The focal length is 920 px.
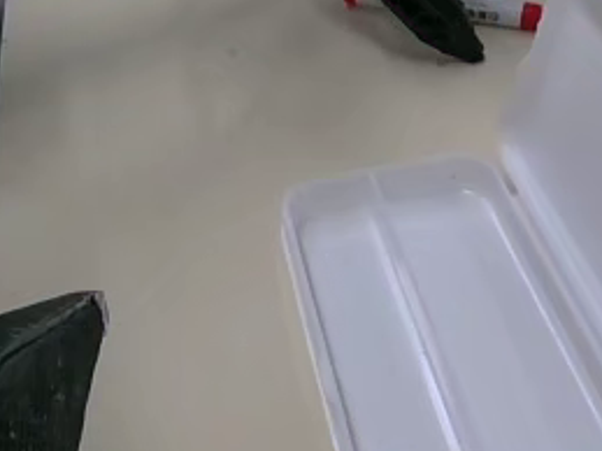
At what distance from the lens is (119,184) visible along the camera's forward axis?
1.257ft

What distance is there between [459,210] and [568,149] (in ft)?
0.18

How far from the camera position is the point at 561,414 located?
0.28 meters

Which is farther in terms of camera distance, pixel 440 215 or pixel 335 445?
pixel 440 215

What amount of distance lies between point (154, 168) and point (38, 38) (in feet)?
0.44

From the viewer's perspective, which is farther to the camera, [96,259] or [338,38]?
[338,38]

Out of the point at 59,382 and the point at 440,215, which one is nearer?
the point at 59,382

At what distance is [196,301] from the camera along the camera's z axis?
329 millimetres

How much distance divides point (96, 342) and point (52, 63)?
1.262ft

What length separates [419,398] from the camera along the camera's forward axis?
0.29 m

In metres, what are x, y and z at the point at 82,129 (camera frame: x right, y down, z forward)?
(-0.098, -0.043, 0.415)

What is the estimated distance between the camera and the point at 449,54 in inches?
16.79

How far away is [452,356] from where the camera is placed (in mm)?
299

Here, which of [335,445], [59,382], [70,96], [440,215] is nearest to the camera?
[59,382]

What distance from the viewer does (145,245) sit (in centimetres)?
35.4

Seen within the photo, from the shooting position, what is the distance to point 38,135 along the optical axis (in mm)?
414

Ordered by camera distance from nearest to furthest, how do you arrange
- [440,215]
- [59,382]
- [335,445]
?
[59,382] < [335,445] < [440,215]

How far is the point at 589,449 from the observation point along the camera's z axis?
27.0 centimetres

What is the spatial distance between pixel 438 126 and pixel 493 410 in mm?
149

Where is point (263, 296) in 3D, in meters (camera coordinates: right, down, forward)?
(-0.013, 0.026, 0.328)

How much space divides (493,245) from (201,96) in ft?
0.53

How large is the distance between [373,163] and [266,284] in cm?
7.9

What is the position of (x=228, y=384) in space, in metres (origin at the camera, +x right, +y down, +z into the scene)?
(-0.023, 0.052, 0.300)
